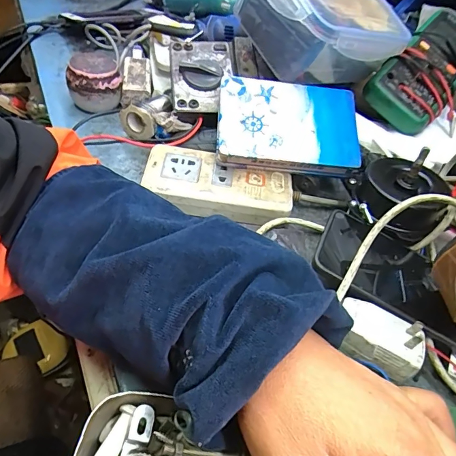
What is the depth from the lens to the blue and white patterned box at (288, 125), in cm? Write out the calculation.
Edge pixels: (218, 119), (358, 135)
Actual span across the line of sight ≈ 14.8 cm
Span in the image = sqrt((358 - 218)^2 + (135 - 119)^2) = 141 px
Focal length ≈ 390 px
Distance from the camera = focal length * actual span / span in the image = 390 * 14.8 / 141 = 40.9 cm
